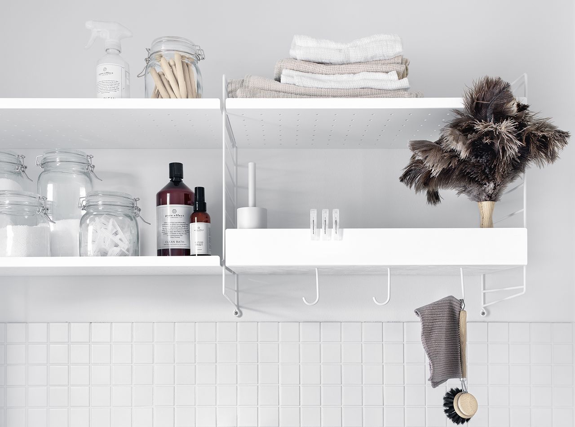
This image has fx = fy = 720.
What is the depth value of the brown glass bottle near (174,215)? -> 4.6 ft.
What is the depth value of point (67,361)? -> 5.2 ft.
What is the depth value of the folded beige towel near (307,91)? -> 4.6 ft.
